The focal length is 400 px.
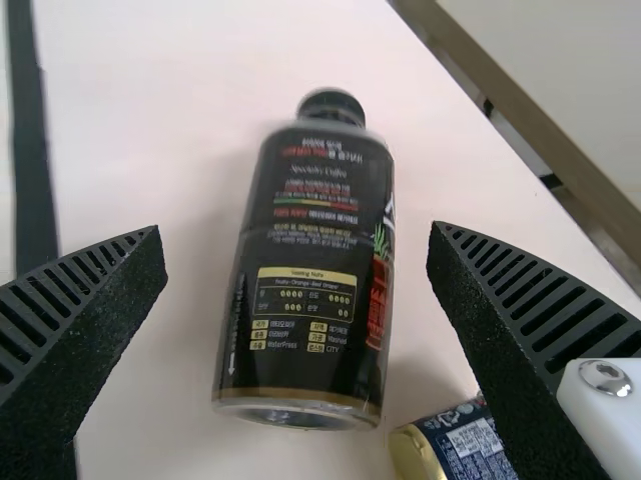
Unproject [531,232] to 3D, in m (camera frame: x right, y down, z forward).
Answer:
(0.136, -0.005, 0.252)

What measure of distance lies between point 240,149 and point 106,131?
81mm

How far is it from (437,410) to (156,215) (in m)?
0.175

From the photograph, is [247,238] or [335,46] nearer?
[247,238]

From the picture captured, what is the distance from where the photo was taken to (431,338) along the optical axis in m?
0.203

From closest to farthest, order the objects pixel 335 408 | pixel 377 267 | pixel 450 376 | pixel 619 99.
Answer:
pixel 335 408
pixel 377 267
pixel 450 376
pixel 619 99

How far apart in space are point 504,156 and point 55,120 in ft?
0.982

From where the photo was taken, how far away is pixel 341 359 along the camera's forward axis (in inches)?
4.81

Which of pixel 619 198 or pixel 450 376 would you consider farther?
pixel 619 198

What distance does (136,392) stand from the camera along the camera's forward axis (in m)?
0.167

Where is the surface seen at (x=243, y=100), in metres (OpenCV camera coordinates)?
(-0.053, -0.096, 0.271)

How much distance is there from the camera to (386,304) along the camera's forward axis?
142mm

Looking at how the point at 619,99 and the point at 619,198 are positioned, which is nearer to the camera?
the point at 619,198

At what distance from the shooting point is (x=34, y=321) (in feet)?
0.246

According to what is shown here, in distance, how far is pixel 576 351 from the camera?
0.069m

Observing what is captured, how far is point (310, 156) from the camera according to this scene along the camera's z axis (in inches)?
6.21

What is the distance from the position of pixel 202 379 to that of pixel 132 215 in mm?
97

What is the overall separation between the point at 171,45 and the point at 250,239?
0.221 meters

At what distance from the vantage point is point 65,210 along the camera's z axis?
206 millimetres

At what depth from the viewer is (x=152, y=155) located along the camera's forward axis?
0.769 ft

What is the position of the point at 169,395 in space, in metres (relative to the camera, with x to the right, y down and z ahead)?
(-0.066, 0.067, 0.169)

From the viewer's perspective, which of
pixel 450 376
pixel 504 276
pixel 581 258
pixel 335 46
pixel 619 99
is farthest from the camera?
pixel 619 99
